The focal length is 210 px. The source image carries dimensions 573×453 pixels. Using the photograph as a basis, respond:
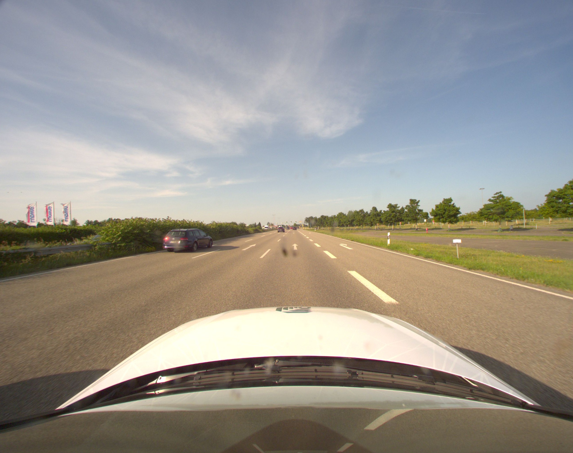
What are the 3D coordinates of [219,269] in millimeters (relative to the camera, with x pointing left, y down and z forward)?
(2552, 1589, 7716)

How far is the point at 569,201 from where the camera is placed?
89.3ft

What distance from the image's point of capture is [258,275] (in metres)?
6.68

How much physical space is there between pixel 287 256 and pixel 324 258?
193 cm

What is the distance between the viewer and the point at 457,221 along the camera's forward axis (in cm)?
4501

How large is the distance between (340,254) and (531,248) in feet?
64.6

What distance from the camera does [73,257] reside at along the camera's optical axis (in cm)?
993

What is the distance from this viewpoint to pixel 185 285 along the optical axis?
5763 mm

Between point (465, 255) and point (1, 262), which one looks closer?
point (1, 262)

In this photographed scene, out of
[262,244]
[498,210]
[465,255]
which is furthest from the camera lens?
[498,210]

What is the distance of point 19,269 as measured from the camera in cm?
747

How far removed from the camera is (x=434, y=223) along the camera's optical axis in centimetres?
7439

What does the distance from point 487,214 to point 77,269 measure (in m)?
52.8

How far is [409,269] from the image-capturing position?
24.7 ft

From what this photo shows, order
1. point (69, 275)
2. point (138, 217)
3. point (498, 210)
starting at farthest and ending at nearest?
point (498, 210)
point (138, 217)
point (69, 275)

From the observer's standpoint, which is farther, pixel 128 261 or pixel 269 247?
pixel 269 247

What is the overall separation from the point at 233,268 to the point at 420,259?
7941mm

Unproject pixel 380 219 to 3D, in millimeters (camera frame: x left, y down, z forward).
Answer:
(-29908, -1727, 71052)

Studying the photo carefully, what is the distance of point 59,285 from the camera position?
5889mm

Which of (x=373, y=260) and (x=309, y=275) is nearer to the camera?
(x=309, y=275)

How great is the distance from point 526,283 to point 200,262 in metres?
10.7

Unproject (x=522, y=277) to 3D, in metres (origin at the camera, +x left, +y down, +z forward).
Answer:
(-6.22, 1.39, 5.75)

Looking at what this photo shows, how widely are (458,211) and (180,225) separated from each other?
52283mm
